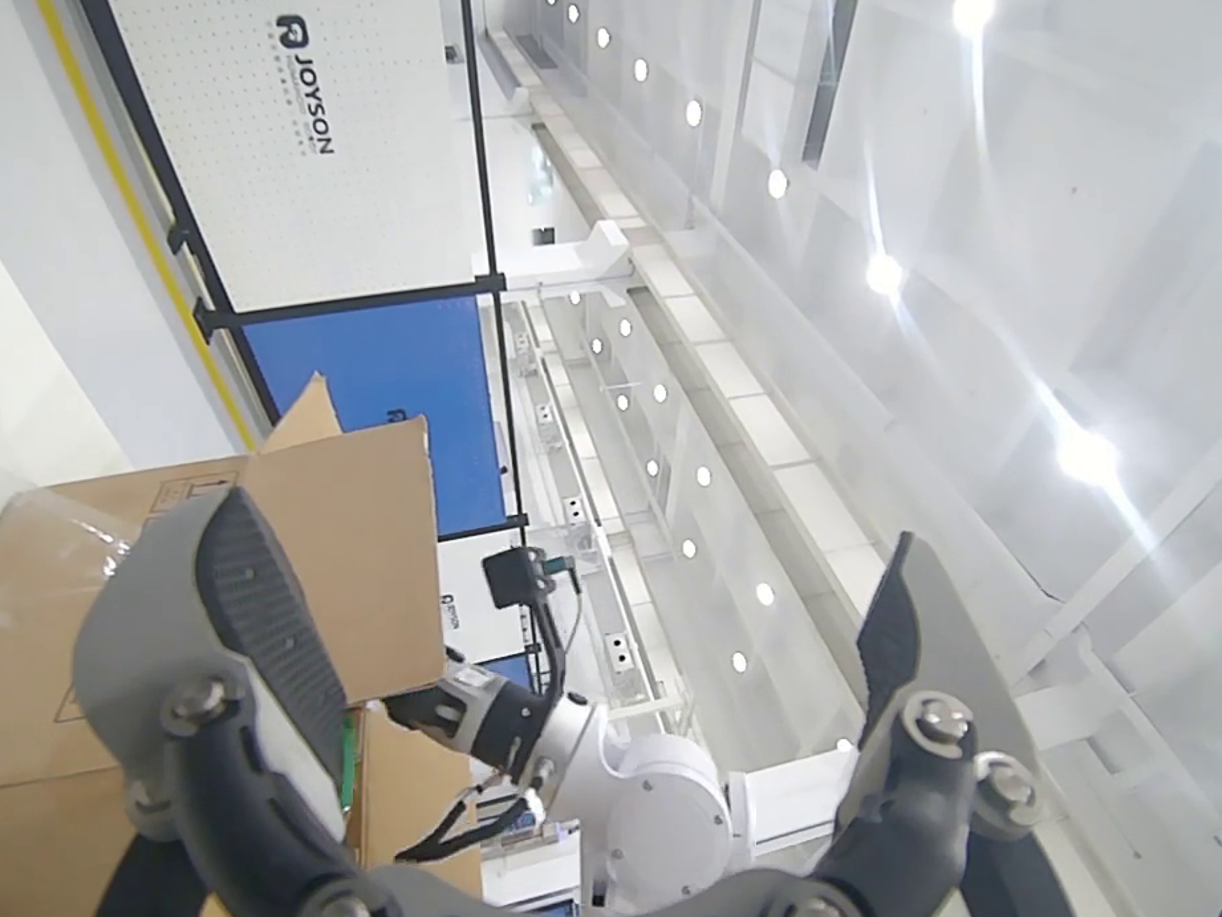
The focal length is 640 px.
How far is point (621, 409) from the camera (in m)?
7.35
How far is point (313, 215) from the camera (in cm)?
226.2
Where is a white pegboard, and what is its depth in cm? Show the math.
Pixel: (248, 70)
Edge pixels: (136, 76), (439, 13)
Size in the image = √((439 - 136)² + (76 - 13)²) = 309 px
Real size ≈ 94.4 cm
Depth = focal length · real size / size in the image = 640 · 94.4 / 309 = 195.5 cm
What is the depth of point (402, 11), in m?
1.90
